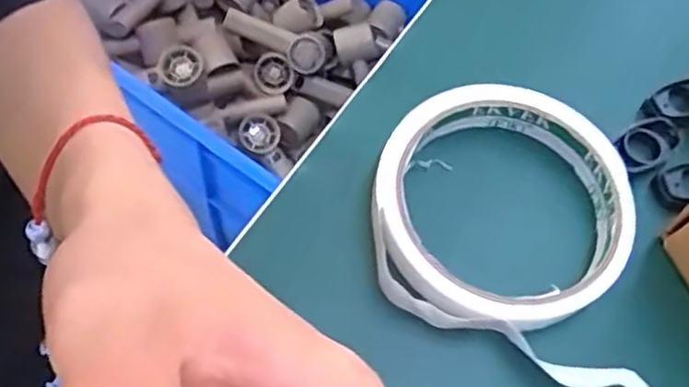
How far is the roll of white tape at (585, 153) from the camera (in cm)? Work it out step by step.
Edges: (376, 206), (635, 206)
Actual size ≈ 9.4 cm
Size in pixels = 635 - 376 = 259 px
Focal length ≈ 670 px
Distance = focal length · actual size / size in pixels = 670 · 9.4 / 259 = 24.3 cm
